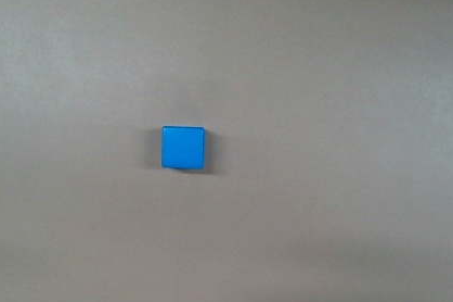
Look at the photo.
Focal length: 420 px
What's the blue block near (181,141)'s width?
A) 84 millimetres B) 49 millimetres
B
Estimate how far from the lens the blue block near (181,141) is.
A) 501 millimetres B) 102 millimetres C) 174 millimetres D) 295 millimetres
A
